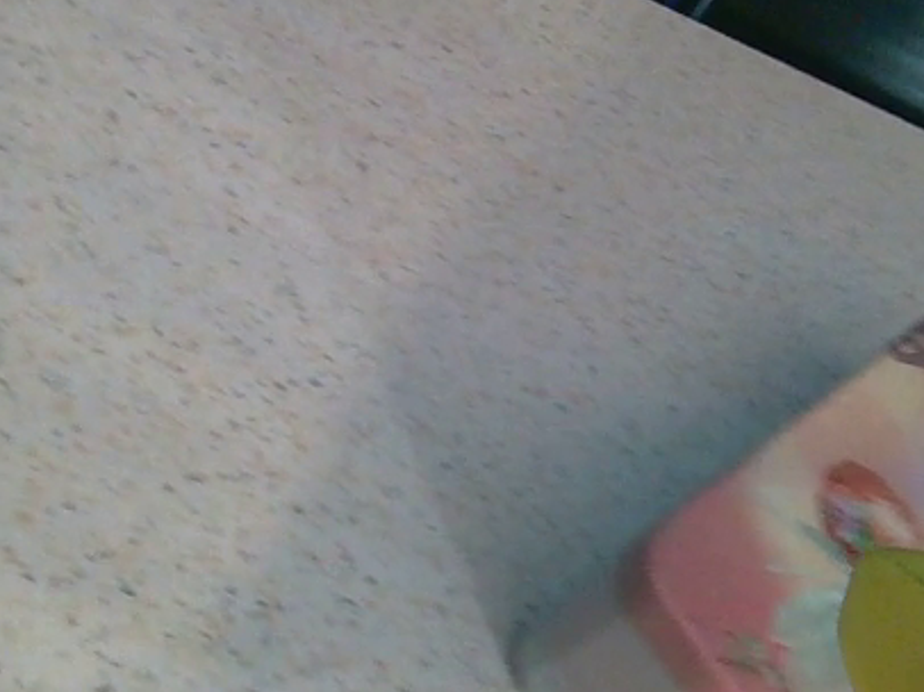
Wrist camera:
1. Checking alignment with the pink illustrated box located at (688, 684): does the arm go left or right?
right
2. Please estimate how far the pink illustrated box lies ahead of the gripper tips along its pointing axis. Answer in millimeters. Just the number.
71
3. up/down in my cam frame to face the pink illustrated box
down
